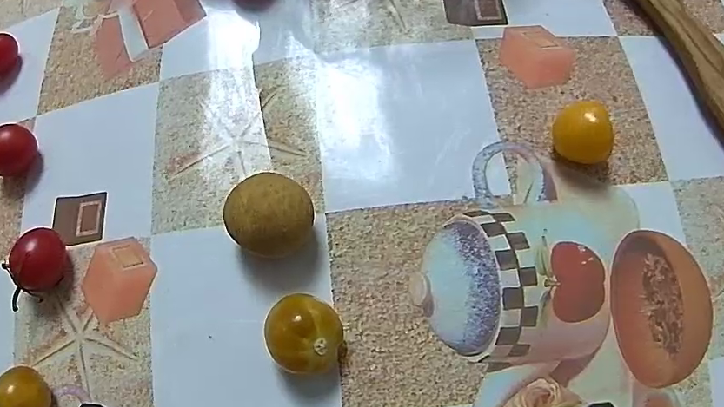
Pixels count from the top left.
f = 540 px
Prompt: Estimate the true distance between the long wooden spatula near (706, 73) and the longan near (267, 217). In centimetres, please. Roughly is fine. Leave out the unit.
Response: 17

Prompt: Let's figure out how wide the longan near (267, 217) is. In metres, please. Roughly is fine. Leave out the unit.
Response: 0.03

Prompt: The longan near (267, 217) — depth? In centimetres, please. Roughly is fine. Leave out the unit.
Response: 16

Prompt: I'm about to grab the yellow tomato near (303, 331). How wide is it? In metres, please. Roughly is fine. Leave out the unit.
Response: 0.02

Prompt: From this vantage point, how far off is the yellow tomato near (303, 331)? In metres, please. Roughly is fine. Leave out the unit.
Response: 0.15

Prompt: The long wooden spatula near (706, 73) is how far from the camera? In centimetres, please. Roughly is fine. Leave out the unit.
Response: 17

